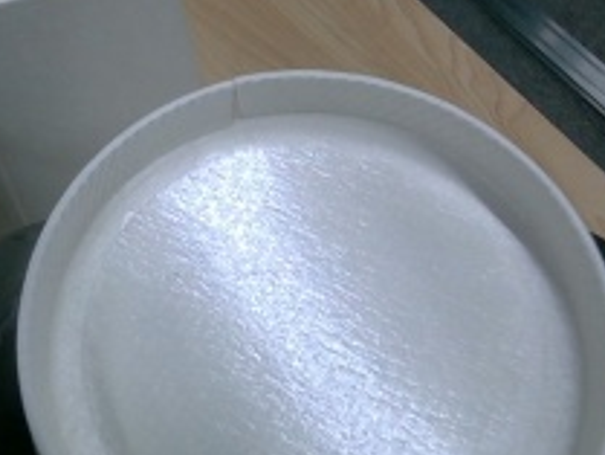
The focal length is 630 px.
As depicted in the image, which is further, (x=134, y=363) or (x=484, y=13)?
(x=484, y=13)

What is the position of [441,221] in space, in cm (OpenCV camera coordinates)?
(1.8, -0.1, 8.7)

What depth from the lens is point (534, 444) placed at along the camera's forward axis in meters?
0.075

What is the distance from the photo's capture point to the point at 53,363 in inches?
2.86

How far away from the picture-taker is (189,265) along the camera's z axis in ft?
0.267

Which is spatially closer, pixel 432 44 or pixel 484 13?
pixel 432 44

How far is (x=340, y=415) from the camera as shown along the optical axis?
7.4cm

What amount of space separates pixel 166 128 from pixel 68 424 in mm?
41

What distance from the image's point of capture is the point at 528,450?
0.075 meters

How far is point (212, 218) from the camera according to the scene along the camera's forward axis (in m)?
0.084

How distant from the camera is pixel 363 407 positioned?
0.075 meters

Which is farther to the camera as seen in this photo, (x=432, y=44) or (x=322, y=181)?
(x=432, y=44)

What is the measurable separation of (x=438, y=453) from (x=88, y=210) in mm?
53

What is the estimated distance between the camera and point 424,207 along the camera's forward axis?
0.288ft

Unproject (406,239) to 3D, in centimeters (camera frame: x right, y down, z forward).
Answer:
(1.4, 0.2, 8.6)

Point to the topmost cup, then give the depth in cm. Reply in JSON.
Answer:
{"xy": [325, 323], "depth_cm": 8.0}

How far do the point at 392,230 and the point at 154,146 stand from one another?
35 mm
